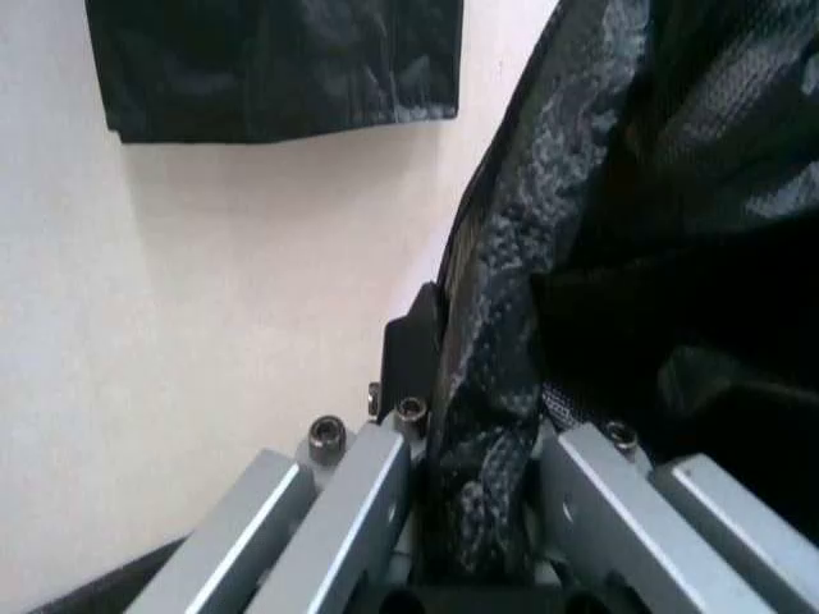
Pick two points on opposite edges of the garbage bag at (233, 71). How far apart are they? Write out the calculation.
Real size ≈ 29.7 cm
Endpoints: (97, 71), (458, 71)
Size in the image = 458 - 97 = 361 px
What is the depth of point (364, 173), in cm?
43.7
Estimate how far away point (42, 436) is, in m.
0.356
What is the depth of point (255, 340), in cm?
44.1
